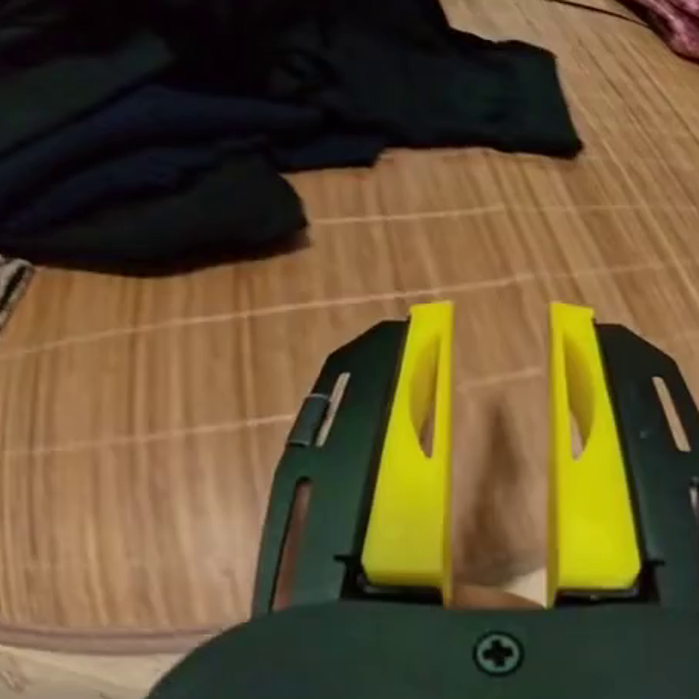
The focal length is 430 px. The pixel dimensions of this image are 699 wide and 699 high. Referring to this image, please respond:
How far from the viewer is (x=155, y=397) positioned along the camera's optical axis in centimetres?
35.1

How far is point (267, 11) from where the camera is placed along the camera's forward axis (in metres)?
0.36

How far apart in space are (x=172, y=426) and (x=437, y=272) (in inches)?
10.54

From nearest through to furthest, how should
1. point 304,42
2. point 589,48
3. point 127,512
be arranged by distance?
point 127,512, point 304,42, point 589,48

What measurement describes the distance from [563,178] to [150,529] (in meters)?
0.56

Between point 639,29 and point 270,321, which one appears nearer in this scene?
point 270,321

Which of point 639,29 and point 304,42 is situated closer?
point 304,42

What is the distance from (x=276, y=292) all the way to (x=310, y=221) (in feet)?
0.28

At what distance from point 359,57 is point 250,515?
0.48 m

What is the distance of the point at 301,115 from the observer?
43.1 centimetres

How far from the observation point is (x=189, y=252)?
38.9 centimetres

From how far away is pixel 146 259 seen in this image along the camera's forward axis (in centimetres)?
38.1

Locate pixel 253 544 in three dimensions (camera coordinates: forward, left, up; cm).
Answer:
(29.7, 7.5, -13.6)

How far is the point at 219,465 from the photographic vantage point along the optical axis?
0.33m

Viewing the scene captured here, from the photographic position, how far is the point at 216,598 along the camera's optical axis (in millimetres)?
284

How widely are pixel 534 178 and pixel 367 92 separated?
0.22 m

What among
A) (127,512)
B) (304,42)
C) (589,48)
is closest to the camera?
(127,512)

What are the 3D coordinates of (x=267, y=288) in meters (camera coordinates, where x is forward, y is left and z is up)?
(0.393, 0.075, 0.053)

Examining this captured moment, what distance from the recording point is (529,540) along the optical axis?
0.952 feet

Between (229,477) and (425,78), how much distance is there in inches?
19.23

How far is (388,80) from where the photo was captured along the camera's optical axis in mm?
457

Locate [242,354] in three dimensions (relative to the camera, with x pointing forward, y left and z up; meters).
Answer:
(0.366, 0.090, -0.005)

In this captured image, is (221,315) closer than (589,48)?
Yes
